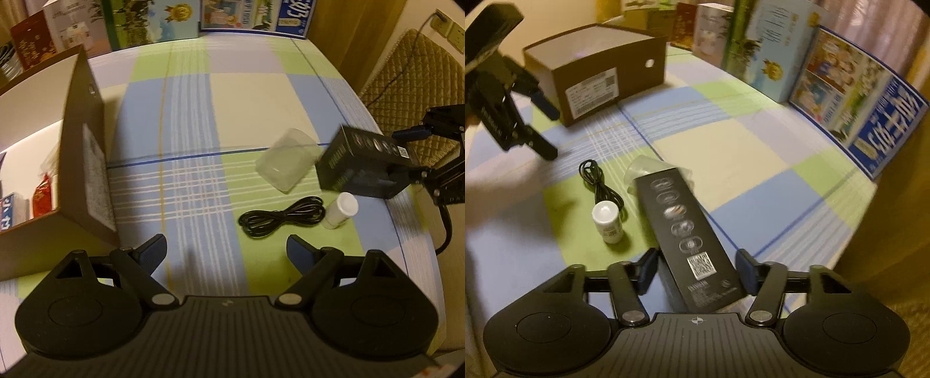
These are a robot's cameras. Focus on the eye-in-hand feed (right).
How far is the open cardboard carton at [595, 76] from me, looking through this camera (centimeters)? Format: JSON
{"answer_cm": 29.2}
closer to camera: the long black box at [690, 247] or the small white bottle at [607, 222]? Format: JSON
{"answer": "long black box"}
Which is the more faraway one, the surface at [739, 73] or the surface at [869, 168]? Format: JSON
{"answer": "surface at [739, 73]"}
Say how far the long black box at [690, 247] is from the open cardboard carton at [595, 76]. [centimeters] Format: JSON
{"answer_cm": 33.3}
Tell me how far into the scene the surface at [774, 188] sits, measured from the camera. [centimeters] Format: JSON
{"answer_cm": 29.1}
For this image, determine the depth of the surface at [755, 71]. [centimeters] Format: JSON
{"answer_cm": 44.9}
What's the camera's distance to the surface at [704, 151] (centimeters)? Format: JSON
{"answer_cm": 31.1}
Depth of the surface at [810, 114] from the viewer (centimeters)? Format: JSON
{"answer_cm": 42.6}
